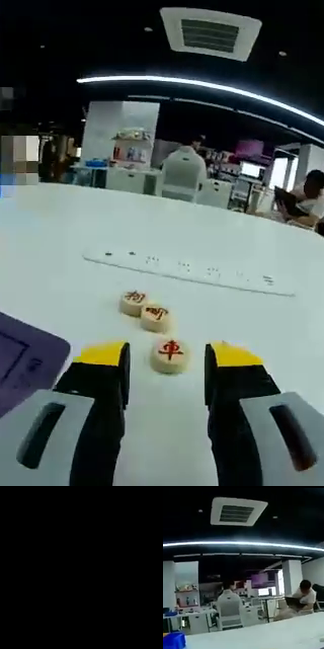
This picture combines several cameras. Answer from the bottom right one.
In camera coordinates, point (246,614) has a depth of 3.10 m.
In camera coordinates, point (264,598) has a depth of 3.52 m.
In camera coordinates, point (235,559) has a depth of 6.33 m.
In camera coordinates, point (308,552) has a depth of 5.35 m.
In camera coordinates, point (313,505) has a depth of 2.74 m.
In camera coordinates, point (198,555) has a depth of 5.44 m.
